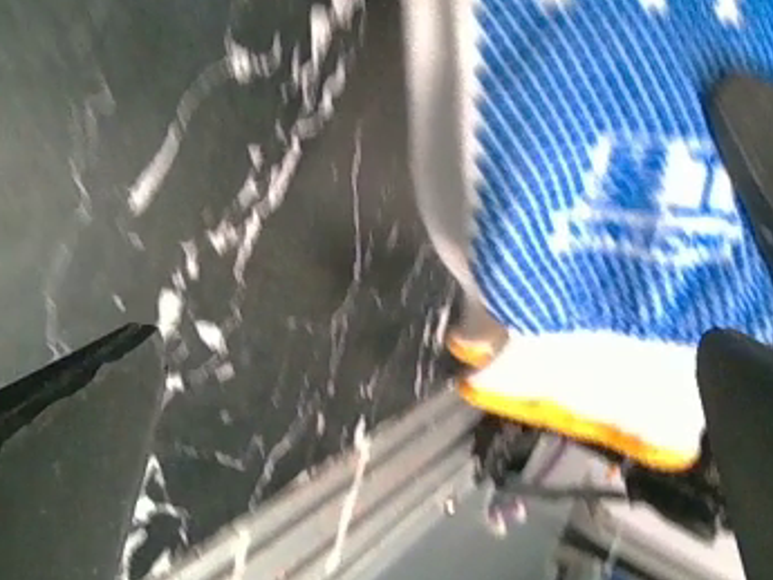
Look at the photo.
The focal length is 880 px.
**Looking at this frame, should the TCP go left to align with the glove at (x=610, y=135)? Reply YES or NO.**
NO

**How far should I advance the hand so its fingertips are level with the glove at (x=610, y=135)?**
0.075m from the fingertips.

